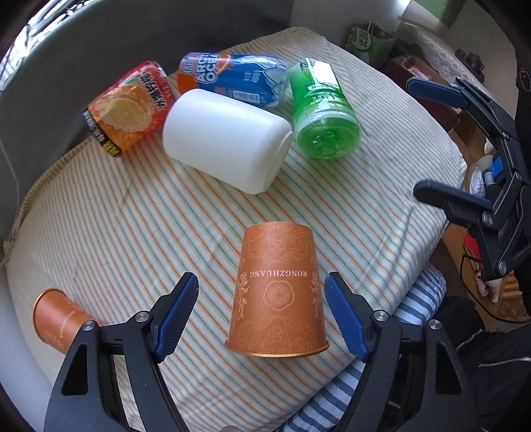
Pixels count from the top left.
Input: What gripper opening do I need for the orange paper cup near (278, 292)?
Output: 5.5 cm
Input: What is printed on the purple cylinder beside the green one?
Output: The cylinder beside the green one is blue, not purple, and it has printed markings on it.
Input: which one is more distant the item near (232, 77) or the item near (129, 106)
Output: the item near (232, 77)
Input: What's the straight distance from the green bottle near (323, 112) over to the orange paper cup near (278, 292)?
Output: 14.7 cm
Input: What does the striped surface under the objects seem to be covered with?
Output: Striped fabric
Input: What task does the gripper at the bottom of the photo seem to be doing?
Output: It seems to be reaching down to pick up the brown, cup-like object between its fingers.
